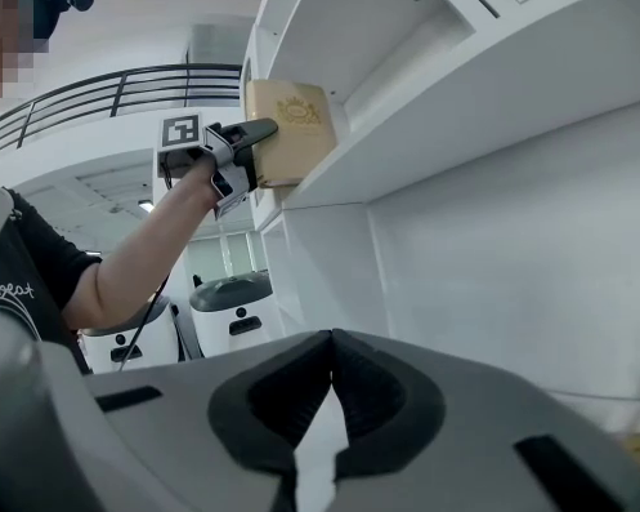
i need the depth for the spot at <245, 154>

Around 291 millimetres

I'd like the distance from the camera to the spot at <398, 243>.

Around 432 millimetres

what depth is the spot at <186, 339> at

Around 1250 millimetres

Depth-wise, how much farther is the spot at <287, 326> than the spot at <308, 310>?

Around 251 millimetres

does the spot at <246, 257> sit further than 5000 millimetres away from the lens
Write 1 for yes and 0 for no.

1

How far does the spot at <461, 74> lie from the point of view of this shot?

Around 74 millimetres

